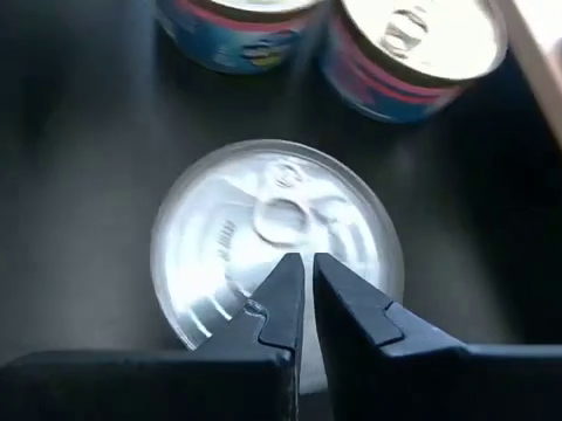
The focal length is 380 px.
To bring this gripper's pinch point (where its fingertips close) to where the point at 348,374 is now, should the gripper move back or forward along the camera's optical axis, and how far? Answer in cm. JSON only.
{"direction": "back", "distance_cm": 3.6}

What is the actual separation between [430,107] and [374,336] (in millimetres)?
153

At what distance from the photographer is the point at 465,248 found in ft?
0.605

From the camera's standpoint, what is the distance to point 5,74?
16.0 centimetres

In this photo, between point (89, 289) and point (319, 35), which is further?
point (319, 35)

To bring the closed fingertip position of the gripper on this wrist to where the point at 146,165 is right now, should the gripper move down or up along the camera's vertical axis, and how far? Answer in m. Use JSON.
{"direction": "up", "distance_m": 0.038}

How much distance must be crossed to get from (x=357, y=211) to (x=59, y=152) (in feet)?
0.398

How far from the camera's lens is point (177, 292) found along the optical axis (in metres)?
0.117

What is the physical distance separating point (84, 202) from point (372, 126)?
0.140 meters

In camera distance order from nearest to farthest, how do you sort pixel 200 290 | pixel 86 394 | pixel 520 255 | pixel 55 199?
pixel 86 394
pixel 200 290
pixel 55 199
pixel 520 255

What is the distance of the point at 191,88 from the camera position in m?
0.179

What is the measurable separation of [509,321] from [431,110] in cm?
10.7

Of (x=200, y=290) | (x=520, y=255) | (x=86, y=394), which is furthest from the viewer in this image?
(x=520, y=255)

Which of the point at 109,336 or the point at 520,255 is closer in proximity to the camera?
the point at 109,336

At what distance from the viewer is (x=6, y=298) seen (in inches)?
5.17

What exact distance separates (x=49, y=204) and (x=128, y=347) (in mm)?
63

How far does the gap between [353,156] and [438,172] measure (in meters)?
0.048

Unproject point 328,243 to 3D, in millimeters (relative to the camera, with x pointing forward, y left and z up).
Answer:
(126, -16, -11)

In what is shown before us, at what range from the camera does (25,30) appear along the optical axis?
169 millimetres

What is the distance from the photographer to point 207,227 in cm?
12.4

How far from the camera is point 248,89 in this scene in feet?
0.613

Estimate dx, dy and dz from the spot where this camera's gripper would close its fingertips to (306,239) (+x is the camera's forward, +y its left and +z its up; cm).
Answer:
(1.5, 0.2, 0.9)

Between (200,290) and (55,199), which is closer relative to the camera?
(200,290)

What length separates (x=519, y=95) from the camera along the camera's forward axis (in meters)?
0.234

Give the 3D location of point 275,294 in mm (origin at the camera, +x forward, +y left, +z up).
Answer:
(77, 1, -17)

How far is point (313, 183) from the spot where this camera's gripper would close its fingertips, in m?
0.037

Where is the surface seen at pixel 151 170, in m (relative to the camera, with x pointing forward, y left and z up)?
(0.160, 0.055, 0.017)
